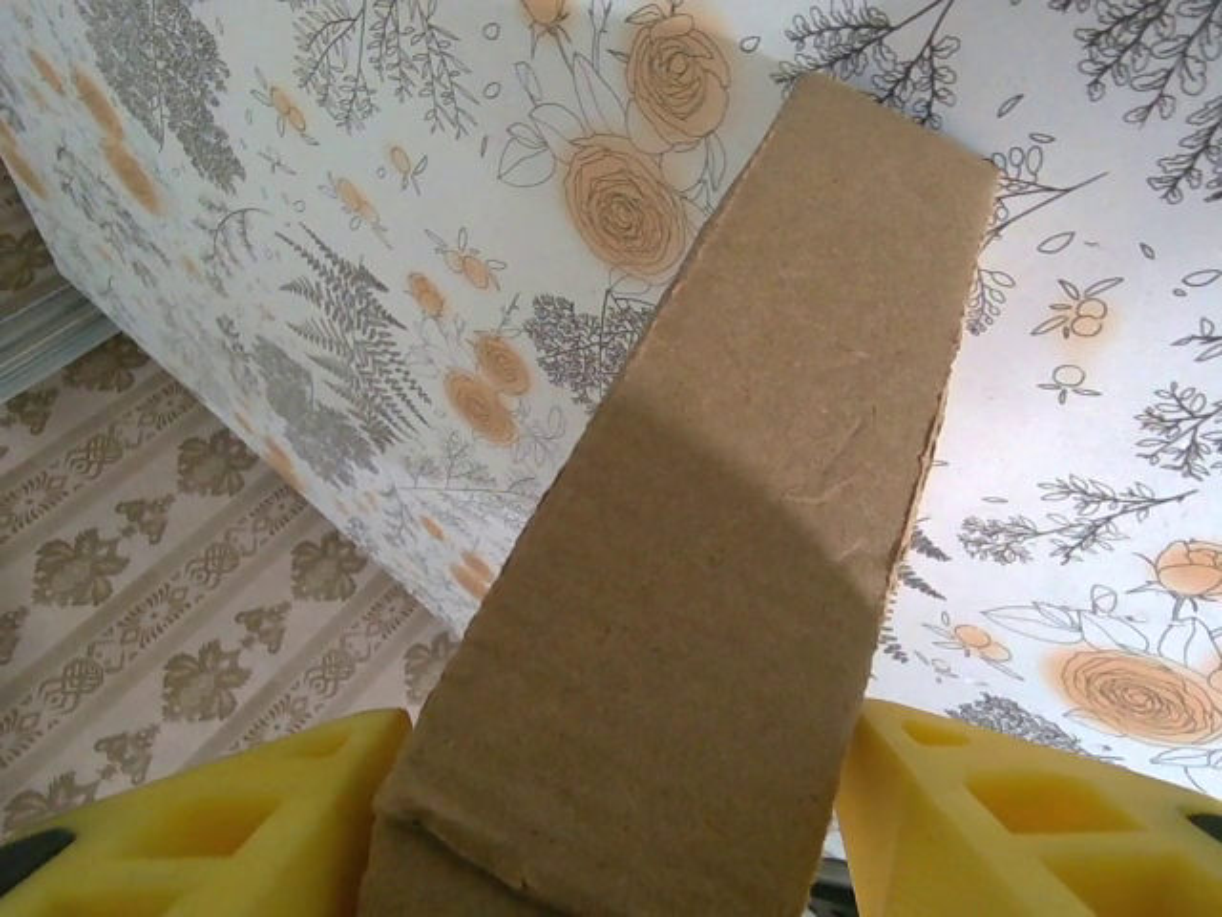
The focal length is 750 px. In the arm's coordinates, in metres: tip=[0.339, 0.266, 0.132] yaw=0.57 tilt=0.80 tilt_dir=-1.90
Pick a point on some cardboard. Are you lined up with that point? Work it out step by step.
Cardboard: at (745, 516)
Spot straight below the gripper: (980, 269)
Offset right in the image ≈ 0.000 m
Offset up in the image ≈ 0.022 m (measured in the arm's xy plane; from this camera angle, the point appears below the landing spot)
Image right, in the arm's axes = (cos(yaw), sin(yaw)) = (cos(0.57), sin(0.57)) = (0.842, 0.540)
Image up, in the arm's axes = (-sin(yaw), cos(yaw)) = (-0.540, 0.842)
Move = offset right × image right + offset up × image up = 0.000 × (0.842, 0.540) + 0.022 × (-0.540, 0.842) = (-0.012, 0.019) m
Target = tip + move = (0.339, 0.266) + (-0.012, 0.019) = (0.327, 0.285) m
Length of the move = √((-0.012)² + 0.019²) = 0.022 m
Lined up (within 0.02 m)? 0.022 ≥ 0.02, so no
